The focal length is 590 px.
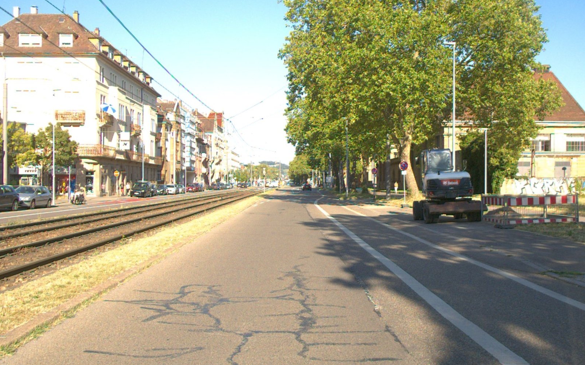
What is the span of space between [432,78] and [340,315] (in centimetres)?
2894

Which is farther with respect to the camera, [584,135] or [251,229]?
[584,135]

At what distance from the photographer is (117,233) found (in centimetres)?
1848

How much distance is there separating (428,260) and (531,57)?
34984 millimetres

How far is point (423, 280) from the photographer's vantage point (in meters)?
9.65

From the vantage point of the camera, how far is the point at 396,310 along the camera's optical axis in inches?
286

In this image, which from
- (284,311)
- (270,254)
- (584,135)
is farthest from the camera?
(584,135)

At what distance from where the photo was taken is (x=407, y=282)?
9405 mm

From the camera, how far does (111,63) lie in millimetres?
71530

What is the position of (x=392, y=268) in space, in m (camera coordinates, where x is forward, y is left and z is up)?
(10.89, -1.84, -1.52)

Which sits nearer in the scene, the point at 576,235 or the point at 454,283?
the point at 454,283

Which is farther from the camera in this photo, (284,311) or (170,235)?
(170,235)

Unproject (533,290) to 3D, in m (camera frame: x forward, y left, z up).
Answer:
(9.05, -3.71, -1.59)

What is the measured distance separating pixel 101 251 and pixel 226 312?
5.99m

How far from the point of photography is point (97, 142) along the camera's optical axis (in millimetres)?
67900

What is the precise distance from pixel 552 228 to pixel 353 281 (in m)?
11.6

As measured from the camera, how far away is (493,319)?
6.92m

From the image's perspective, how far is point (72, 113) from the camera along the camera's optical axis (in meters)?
66.7

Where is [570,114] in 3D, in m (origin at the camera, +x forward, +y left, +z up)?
(71.57, -33.97, 7.94)

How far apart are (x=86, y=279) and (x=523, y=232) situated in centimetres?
1396

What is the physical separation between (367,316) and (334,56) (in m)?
34.0

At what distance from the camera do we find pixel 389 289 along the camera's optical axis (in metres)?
8.75

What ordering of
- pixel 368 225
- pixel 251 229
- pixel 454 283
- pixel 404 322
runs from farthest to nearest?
pixel 368 225
pixel 251 229
pixel 454 283
pixel 404 322
